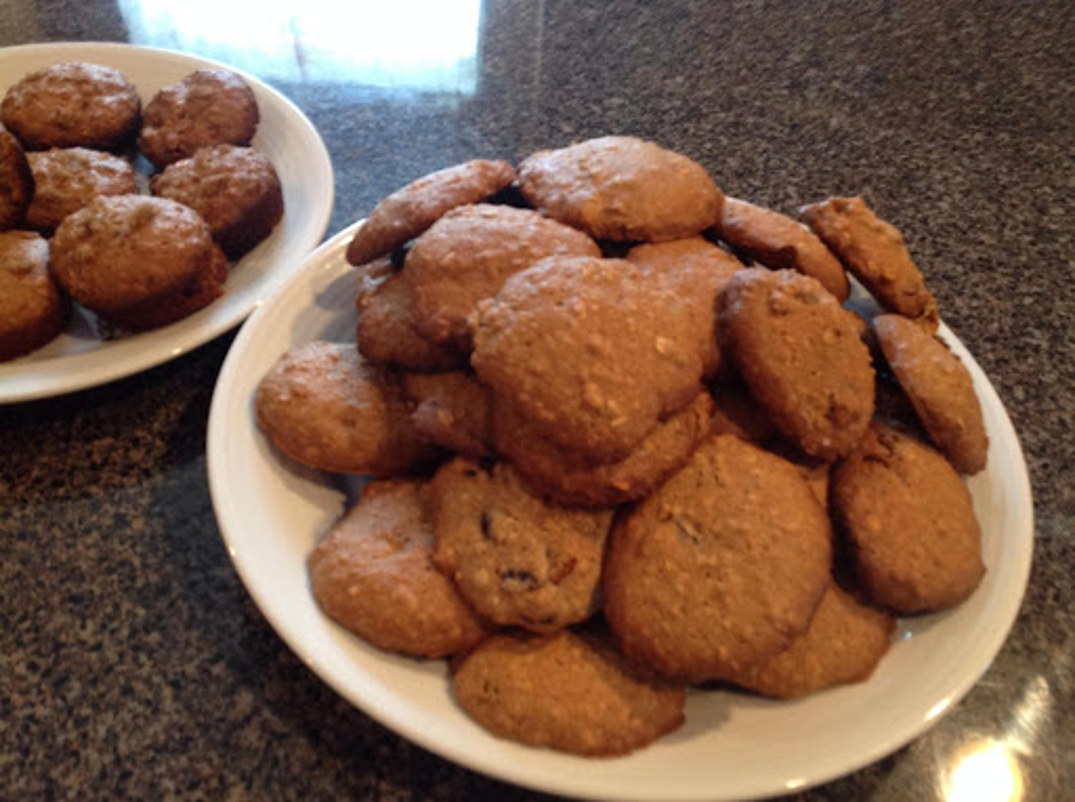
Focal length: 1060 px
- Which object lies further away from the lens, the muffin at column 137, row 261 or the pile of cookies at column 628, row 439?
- the muffin
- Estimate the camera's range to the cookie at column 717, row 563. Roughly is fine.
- 0.30 m
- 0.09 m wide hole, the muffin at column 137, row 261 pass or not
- yes
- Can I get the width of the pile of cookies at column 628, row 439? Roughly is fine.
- 0.22 m
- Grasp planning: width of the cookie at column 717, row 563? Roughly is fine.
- 0.06 m
